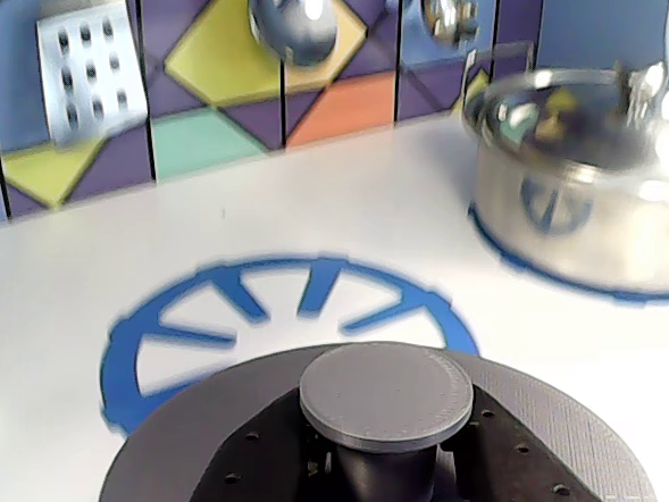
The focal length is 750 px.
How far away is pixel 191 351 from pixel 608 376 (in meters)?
0.109

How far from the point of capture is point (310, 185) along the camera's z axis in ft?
0.938

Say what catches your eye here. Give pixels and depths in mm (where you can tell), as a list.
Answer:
- shiny silver pot (596, 180): 197 mm
- dark-gray lid (198, 462)
- white counter (323, 201): 274 mm

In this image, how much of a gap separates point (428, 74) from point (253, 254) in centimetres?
13.6

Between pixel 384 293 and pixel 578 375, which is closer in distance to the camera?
pixel 578 375

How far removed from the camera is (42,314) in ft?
0.703

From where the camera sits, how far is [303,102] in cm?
30.4

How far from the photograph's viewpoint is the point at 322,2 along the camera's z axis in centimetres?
27.2

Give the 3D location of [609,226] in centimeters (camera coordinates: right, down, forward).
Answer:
(7.7, -0.7, 20.3)

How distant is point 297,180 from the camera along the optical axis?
0.953 feet

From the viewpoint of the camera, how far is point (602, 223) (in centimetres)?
20.4

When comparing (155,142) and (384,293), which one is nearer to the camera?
(384,293)

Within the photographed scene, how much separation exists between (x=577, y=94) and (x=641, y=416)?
11.9cm

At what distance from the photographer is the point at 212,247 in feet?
0.806

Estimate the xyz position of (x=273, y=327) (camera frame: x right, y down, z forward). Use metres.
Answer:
(-0.017, 0.021, 0.206)

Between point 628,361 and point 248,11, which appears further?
point 248,11

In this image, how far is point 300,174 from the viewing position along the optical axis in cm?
29.5

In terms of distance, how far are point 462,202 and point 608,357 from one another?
9.5 cm
